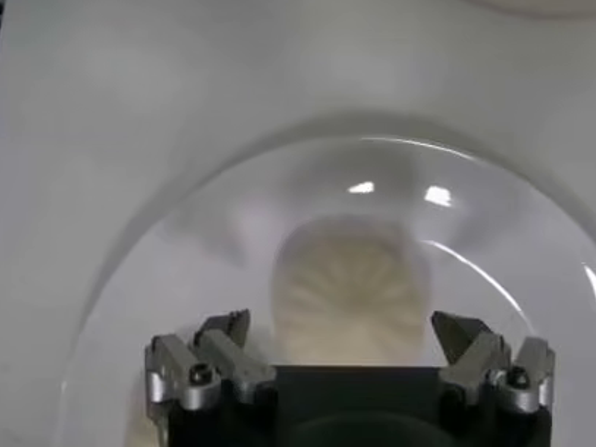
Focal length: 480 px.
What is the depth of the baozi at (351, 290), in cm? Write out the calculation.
Physical size ≈ 8.9 cm
Edge pixels: (271, 290), (428, 290)
Size in pixels = 428 - 271 = 157 px
Distance from the camera = focal length · physical size / size in pixels = 480 · 8.9 / 157 = 27.2 cm
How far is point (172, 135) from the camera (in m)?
0.281
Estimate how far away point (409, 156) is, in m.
0.267
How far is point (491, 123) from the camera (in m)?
0.294
